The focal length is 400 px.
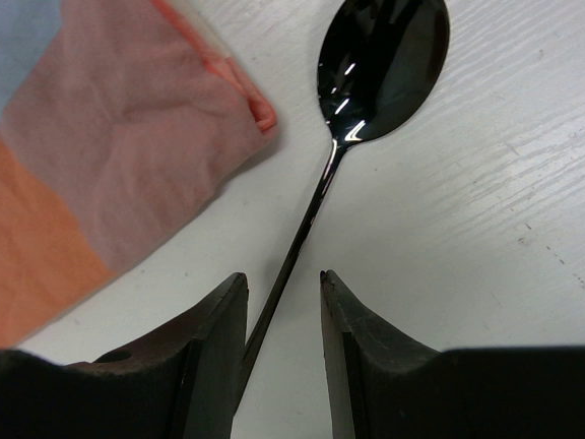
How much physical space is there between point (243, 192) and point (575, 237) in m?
0.132

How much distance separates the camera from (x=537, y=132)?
5.59 inches

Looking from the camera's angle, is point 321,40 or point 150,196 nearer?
point 321,40

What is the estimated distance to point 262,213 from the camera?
0.549 feet

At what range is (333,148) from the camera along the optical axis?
15.1 centimetres

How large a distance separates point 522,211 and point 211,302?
121 mm

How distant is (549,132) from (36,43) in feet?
0.608

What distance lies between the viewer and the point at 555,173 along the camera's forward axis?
0.478 feet

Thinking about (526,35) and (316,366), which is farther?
(316,366)

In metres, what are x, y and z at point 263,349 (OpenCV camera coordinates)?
(-0.014, 0.062, 0.191)

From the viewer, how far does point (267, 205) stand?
166 millimetres

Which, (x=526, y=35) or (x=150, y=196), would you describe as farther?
(x=150, y=196)

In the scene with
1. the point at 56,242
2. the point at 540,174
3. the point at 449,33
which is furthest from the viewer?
the point at 56,242

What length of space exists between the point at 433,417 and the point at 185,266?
0.159 meters

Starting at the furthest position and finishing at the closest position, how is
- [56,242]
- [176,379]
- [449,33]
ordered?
[56,242], [449,33], [176,379]

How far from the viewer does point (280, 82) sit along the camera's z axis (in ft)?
0.486

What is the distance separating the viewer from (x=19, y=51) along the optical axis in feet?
0.479

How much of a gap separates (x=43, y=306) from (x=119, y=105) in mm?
113

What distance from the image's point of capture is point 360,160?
0.506 ft

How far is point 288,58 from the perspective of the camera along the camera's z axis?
0.476ft

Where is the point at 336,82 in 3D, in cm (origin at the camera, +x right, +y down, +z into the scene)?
(1.5, -4.6, 13.6)

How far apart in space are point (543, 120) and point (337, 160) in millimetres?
74

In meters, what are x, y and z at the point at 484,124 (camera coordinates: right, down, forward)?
(0.069, -0.034, 0.144)
